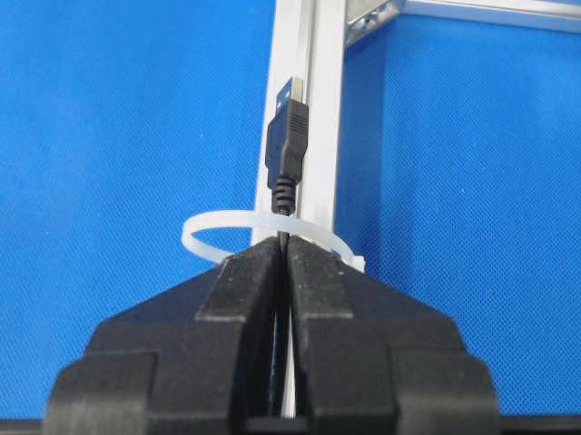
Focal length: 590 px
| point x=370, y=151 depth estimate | 0.260 m |
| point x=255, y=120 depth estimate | 0.263 m |
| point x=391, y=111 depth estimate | 0.269 m |
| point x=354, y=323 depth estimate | 0.095 m |
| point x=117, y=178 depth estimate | 0.249 m |
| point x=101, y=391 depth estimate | 0.079 m |
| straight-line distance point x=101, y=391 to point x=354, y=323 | 0.040 m |
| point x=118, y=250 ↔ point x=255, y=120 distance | 0.083 m |
